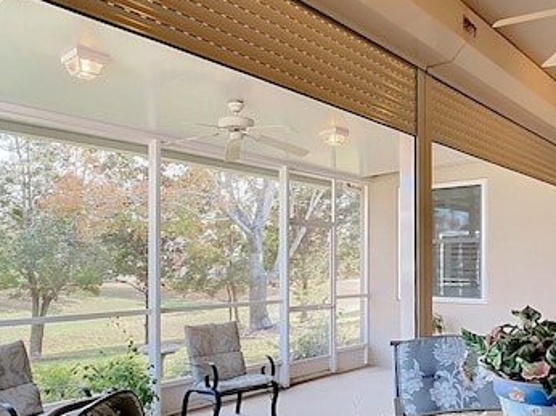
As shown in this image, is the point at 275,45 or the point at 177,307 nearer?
the point at 275,45

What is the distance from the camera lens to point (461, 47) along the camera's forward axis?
2.77 m

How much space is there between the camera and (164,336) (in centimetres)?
493

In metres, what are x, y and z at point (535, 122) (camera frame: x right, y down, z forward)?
(2.09, -0.69, 3.90)

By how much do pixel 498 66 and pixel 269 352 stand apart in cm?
404

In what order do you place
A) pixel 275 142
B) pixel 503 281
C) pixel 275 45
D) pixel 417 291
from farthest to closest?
pixel 503 281
pixel 275 142
pixel 417 291
pixel 275 45

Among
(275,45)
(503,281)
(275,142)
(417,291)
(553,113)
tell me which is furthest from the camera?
(503,281)

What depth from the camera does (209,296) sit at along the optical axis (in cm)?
542

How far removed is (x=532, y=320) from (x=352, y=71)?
165cm

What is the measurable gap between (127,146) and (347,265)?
3.25 meters

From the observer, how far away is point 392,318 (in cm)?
659

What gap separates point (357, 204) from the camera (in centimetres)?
712

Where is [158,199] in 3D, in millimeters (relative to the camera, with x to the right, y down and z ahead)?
(-1095, -43, 4979)

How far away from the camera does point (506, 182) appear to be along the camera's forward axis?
19.0ft

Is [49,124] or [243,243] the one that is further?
[243,243]

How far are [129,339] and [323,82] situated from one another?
10.9ft

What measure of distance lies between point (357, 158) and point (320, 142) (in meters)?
0.81

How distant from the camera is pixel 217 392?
4.05m

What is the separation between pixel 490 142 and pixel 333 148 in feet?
6.60

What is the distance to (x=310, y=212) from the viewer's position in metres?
6.50

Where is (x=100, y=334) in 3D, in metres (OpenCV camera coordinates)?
(-1.55, 1.15, 4.60)

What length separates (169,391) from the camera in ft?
15.9
